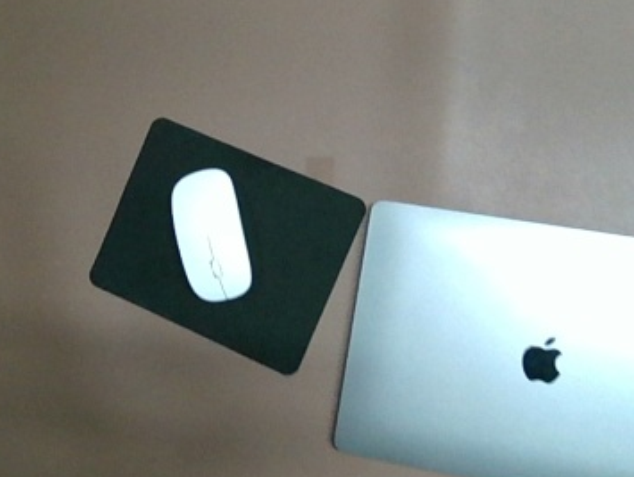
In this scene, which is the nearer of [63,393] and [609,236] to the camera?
[609,236]

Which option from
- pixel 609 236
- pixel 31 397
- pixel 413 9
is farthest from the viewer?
pixel 31 397

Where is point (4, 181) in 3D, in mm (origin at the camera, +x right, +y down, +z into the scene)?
(-290, -53, 635)

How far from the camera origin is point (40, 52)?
0.634m

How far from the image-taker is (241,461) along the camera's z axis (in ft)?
1.928

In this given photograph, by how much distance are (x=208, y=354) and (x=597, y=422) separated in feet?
1.056

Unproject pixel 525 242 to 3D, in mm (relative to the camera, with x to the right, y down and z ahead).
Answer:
(166, 3, 554)

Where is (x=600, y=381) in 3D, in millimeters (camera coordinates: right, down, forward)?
(221, 112, 540)

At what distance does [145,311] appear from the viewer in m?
0.608

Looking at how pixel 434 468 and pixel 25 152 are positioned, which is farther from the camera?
pixel 25 152

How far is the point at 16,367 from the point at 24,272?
8.7 centimetres

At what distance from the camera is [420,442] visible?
56.0 centimetres

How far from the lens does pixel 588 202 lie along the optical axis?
0.554 m

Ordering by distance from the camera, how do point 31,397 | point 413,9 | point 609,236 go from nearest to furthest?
point 609,236
point 413,9
point 31,397

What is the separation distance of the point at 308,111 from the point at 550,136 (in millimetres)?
199

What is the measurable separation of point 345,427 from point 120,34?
0.398 metres

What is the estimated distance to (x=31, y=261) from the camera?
0.627m

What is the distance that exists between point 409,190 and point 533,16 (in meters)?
0.170

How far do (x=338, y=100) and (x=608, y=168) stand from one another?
22.3 centimetres

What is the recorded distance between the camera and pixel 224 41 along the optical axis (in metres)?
0.607

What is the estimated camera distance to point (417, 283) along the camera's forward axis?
0.565 m

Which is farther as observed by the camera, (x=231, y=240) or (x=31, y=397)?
(x=31, y=397)

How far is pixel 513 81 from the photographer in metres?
0.567
